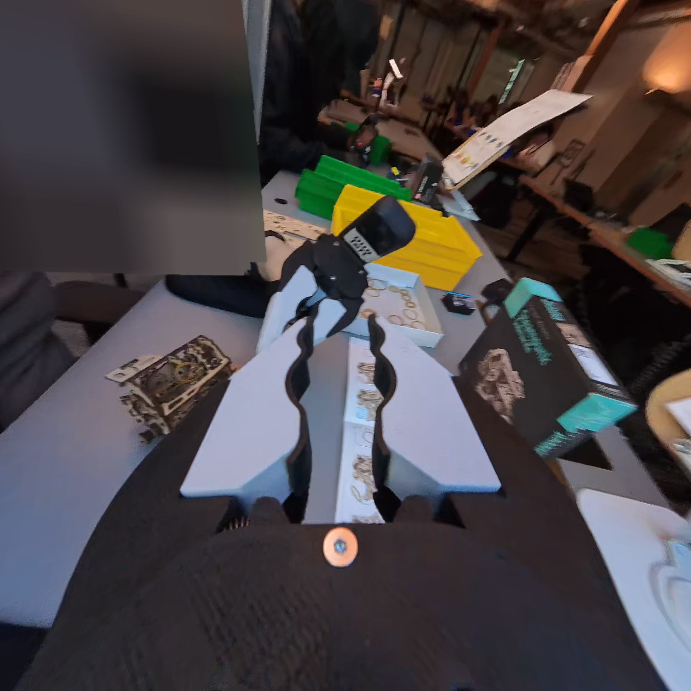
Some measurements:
Out of the spot at column 638, row 371 and the spot at column 1, row 588, closest to the camera is the spot at column 1, row 588.
The spot at column 685, row 163 appears at a camera distance of 461.4 cm.
Between the spot at column 401, row 132 and the spot at column 321, row 10, the distance is 141.6 cm.
The spot at column 638, row 371 and the spot at column 685, row 163 are 581.8 cm apart.
The camera sees the spot at column 401, row 132 at a depth of 210.4 cm.
Comparing the spot at column 371, row 233 with the spot at column 321, row 10, the object at greater depth is the spot at column 321, row 10.
